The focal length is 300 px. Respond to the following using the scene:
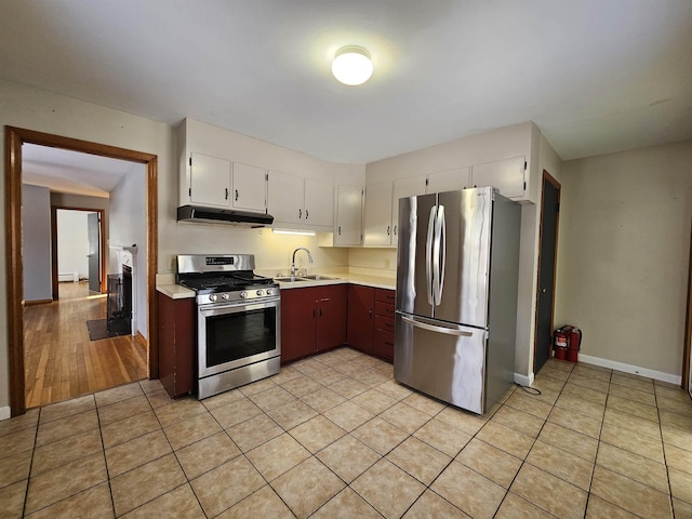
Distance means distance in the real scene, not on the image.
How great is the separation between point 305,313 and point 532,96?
112 inches

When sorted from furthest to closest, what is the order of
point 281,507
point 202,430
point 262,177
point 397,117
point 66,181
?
point 66,181
point 262,177
point 397,117
point 202,430
point 281,507

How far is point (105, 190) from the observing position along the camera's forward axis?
645 cm

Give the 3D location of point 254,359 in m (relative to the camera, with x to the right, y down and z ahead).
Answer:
(-0.88, 0.96, 2.85)

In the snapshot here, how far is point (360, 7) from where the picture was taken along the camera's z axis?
1.42 m

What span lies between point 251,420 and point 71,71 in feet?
9.09

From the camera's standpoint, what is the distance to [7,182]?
217 centimetres

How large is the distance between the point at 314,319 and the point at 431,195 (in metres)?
1.90

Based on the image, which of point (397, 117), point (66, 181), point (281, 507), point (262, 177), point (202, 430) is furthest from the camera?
point (66, 181)

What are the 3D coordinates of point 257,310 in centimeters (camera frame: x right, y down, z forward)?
(-86, 50, 288)

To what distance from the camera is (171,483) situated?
64.7 inches

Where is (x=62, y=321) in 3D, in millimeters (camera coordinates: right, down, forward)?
(-4608, 1009, 4809)

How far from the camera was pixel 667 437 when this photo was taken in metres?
2.15

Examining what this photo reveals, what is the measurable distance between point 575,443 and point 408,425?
3.74 feet

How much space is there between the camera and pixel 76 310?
558 cm

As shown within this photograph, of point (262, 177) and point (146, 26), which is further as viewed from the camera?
point (262, 177)

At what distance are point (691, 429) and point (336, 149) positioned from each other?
3.99 meters

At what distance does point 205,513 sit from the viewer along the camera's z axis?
1469 millimetres

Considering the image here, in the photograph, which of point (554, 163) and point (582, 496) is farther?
point (554, 163)

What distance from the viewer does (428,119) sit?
2.65 m

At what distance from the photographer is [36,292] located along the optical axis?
20.1 feet

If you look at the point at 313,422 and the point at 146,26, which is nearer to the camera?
the point at 146,26

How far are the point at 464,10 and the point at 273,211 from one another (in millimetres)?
2525
